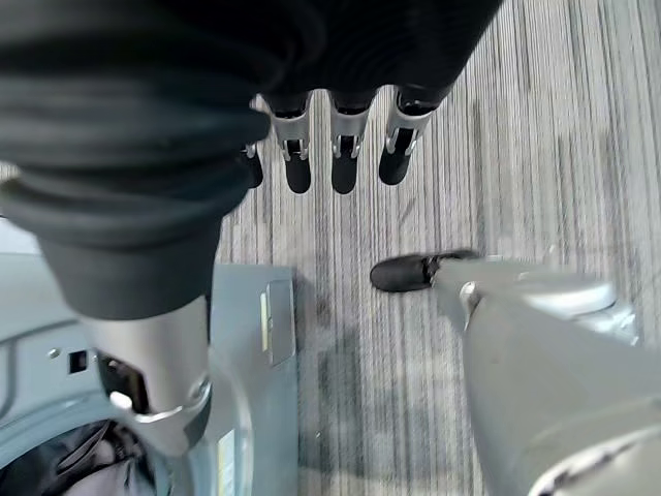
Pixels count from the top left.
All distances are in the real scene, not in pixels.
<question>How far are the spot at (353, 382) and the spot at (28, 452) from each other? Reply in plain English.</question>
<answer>Around 46.8cm, point to point.</answer>
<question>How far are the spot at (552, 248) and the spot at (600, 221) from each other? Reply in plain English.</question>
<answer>Around 7.8cm, point to point.</answer>
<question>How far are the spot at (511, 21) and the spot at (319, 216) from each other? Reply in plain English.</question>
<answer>Around 46.4cm, point to point.</answer>
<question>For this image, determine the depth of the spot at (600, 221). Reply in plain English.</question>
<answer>50.1cm from the camera.</answer>
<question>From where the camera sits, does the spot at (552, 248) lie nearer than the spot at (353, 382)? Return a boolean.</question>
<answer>True</answer>
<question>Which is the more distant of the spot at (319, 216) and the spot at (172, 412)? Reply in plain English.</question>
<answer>The spot at (319, 216) is deeper.</answer>
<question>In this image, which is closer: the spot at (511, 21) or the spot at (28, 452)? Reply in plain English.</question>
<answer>the spot at (28, 452)</answer>
